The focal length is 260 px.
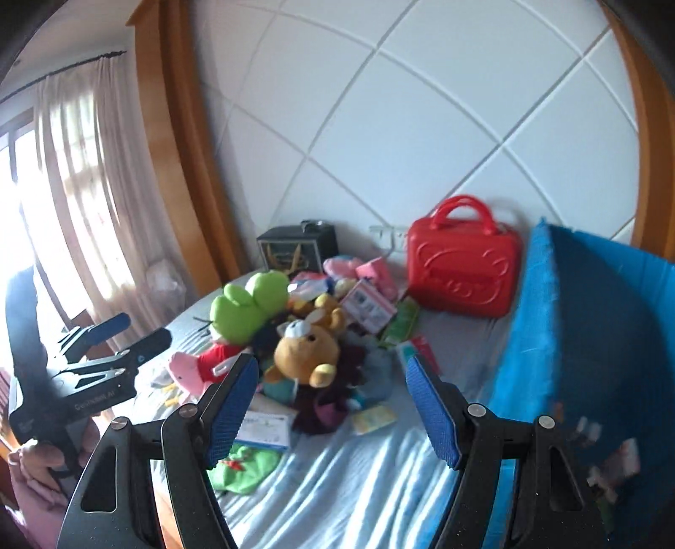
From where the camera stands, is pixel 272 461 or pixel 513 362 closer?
pixel 513 362

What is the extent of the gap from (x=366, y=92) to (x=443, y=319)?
650mm

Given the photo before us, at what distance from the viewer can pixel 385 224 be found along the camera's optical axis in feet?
2.54

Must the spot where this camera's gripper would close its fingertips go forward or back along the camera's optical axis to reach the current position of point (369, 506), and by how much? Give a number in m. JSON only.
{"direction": "forward", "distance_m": 0.162}

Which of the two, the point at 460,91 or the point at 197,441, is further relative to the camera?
the point at 460,91

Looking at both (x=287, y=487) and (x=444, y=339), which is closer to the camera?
(x=287, y=487)

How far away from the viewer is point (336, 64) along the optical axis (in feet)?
1.79

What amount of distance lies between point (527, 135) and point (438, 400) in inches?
27.35

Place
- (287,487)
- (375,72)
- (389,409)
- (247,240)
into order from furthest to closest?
(247,240)
(375,72)
(389,409)
(287,487)

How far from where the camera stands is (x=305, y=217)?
90.9 cm

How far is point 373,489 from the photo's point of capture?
31.6 centimetres

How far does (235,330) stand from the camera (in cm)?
49.1

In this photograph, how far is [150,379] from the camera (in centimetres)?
58.6

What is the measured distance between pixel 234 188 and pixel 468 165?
898 mm

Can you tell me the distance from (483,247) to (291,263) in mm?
615

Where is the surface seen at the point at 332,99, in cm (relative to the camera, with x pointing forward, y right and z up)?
(62.2, -0.1, 55.5)

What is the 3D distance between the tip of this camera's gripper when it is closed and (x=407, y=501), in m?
0.34

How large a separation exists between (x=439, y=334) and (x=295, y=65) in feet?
2.94

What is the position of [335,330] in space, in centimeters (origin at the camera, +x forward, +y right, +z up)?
(47.3, 0.5, -7.8)

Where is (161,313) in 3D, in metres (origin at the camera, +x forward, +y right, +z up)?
(1.511, -1.177, -0.176)

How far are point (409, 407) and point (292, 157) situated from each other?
31.70 inches

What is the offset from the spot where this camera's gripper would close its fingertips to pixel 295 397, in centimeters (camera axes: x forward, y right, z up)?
(32.2, -6.9, -16.5)

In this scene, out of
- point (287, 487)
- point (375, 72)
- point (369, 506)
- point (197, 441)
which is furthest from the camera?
point (375, 72)

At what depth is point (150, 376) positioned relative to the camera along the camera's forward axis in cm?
59.1

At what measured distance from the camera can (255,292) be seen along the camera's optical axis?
0.53m

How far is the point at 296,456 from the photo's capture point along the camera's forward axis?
0.39 metres

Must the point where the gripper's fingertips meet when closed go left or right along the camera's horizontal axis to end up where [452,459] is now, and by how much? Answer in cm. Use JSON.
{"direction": "right", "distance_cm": 3.5}
